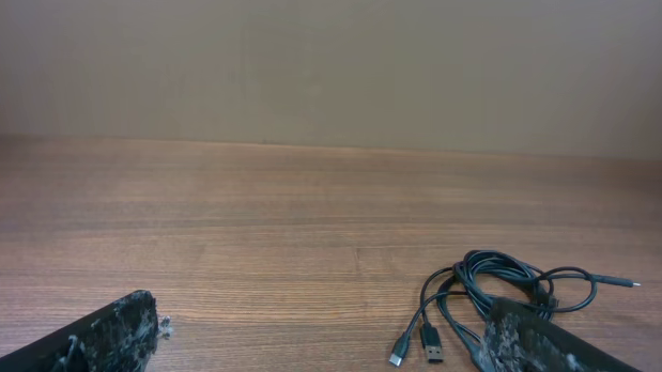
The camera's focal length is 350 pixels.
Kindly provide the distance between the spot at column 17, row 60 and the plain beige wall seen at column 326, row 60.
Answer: They're about 47.4 cm apart.
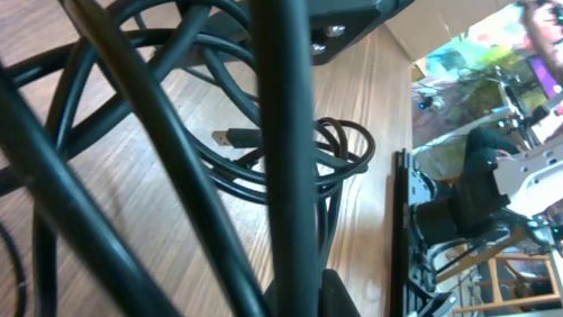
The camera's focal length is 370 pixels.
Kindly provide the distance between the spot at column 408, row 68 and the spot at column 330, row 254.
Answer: They're about 60.5 cm apart.
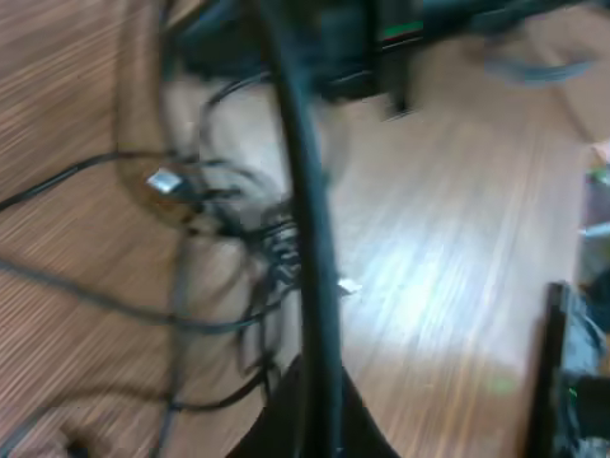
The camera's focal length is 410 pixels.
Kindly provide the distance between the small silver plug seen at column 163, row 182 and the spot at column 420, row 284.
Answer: They're about 22.8 cm apart.
